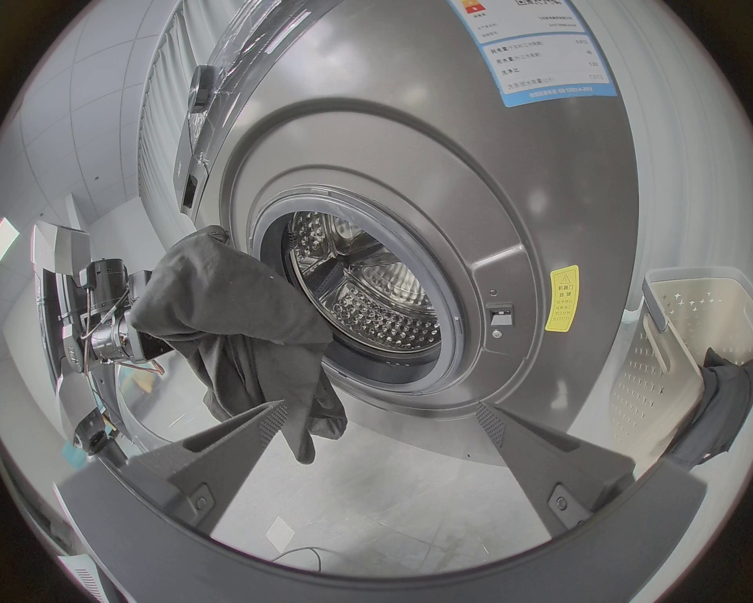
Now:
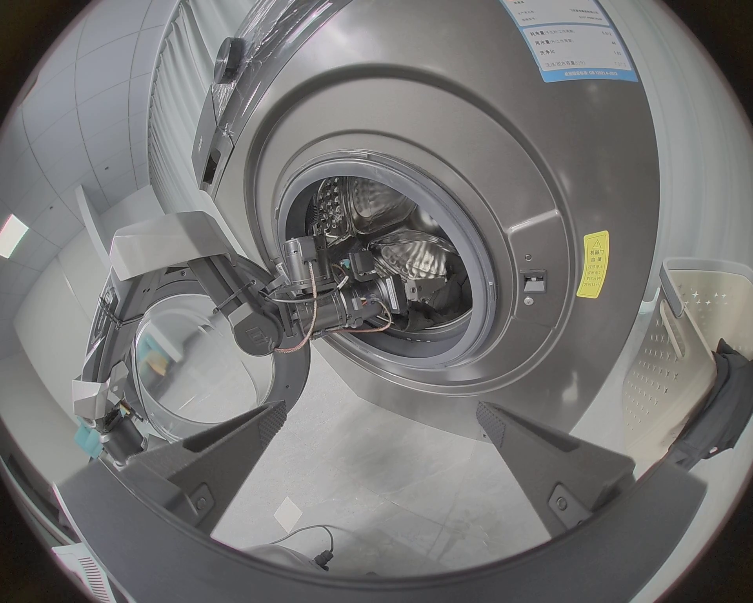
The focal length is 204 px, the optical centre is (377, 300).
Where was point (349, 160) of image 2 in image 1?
[312, 196]
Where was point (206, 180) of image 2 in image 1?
[186, 204]
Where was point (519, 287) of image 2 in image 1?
[486, 321]
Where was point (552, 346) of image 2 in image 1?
[524, 375]
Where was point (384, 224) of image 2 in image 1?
[367, 245]
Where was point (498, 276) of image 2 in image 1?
[464, 311]
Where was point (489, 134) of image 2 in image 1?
[448, 169]
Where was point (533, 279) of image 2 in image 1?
[500, 313]
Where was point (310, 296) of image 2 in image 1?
moved
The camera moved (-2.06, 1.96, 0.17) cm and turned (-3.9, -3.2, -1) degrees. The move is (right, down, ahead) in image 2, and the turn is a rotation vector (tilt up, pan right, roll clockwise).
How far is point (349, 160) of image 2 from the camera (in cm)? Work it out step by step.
Same point in image 1: (312, 196)
Lens distortion: too large to triangulate
Depth ≈ 15.7 cm
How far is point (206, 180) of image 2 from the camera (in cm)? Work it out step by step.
Same point in image 1: (186, 204)
Lens distortion: too large to triangulate
Depth ≈ 28.7 cm
